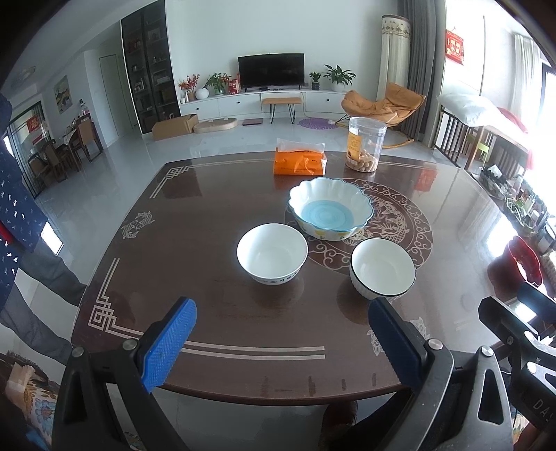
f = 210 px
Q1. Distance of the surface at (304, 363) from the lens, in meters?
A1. 0.266 meters

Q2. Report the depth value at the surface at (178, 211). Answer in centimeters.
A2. 50.4 centimeters

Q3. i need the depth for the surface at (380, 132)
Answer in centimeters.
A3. 51.0 centimeters

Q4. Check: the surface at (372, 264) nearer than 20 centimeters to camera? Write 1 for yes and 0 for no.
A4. 0

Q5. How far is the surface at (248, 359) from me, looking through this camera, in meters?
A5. 0.272 meters

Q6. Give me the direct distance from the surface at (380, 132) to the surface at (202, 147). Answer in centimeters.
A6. 206.4 centimeters

